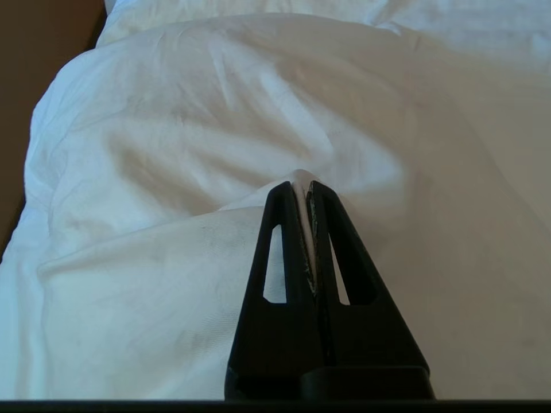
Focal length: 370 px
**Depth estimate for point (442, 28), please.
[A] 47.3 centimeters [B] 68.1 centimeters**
A

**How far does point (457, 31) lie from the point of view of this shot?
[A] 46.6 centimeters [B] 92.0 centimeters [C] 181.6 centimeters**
A

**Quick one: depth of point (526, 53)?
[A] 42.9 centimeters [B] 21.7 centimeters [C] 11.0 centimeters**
A

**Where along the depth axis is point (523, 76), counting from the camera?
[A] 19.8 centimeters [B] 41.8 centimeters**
B

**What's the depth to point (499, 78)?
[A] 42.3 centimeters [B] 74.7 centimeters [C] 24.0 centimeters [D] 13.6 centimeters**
A

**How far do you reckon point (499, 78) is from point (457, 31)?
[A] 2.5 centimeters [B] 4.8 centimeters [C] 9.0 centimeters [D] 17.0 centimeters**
C

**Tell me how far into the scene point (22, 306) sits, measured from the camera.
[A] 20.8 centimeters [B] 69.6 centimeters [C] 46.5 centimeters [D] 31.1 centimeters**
C

